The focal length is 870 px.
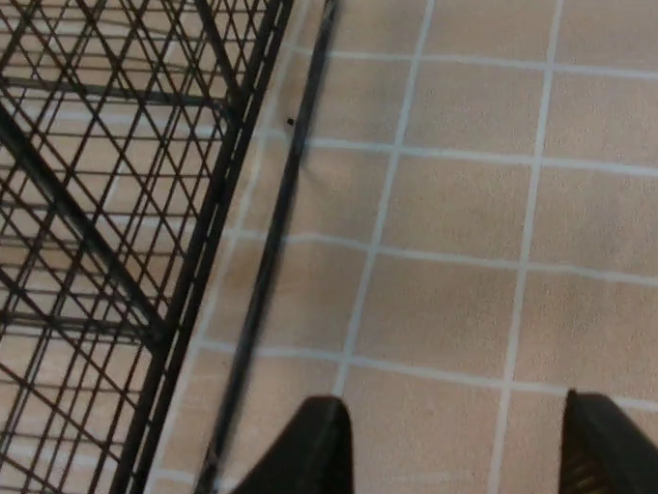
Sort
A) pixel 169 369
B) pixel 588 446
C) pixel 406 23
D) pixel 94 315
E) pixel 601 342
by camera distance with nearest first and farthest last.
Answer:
pixel 588 446
pixel 169 369
pixel 601 342
pixel 94 315
pixel 406 23

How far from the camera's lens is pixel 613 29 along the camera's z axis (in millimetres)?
324

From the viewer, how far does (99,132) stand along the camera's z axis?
341 mm

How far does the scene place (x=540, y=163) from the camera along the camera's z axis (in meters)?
0.300

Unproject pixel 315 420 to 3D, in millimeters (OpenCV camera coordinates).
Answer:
(-2, 21, 108)

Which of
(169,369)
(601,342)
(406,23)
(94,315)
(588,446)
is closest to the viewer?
(588,446)

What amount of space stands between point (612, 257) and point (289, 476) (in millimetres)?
208

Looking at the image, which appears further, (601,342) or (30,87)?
(30,87)

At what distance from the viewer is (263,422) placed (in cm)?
27.2

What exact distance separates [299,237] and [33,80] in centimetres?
13.2

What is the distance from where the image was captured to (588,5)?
0.332 metres

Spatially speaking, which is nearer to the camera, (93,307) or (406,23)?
(93,307)

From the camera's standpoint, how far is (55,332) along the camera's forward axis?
29.9cm

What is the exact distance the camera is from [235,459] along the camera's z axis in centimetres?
26.8

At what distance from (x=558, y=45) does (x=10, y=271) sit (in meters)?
0.214

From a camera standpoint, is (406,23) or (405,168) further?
(406,23)

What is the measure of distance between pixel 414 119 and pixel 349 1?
6.7 centimetres

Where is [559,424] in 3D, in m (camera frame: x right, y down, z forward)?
(0.068, 0.053, 0.254)

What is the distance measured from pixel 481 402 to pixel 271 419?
64 mm

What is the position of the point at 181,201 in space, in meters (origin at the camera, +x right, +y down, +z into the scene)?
(-0.052, -0.016, 0.318)

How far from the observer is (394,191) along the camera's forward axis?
30.5 cm

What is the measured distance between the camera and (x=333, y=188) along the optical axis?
1.017 ft

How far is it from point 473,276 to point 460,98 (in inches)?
2.95
